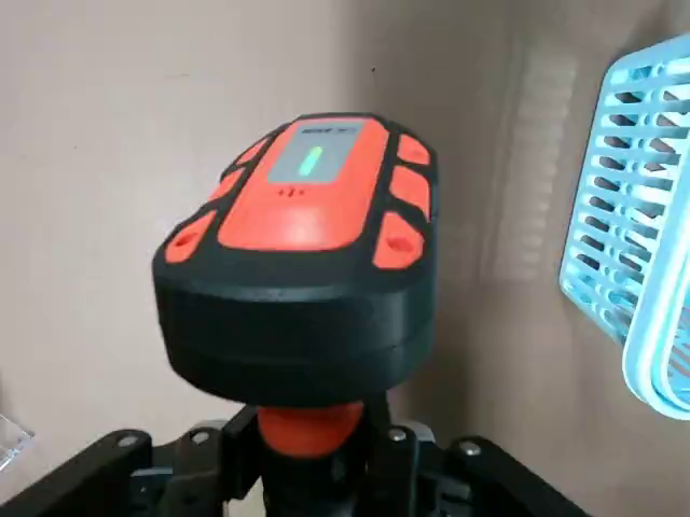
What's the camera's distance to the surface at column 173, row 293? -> 0.076 metres
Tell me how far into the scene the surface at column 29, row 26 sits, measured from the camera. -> 0.371 metres
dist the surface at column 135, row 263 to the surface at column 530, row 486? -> 0.448 metres
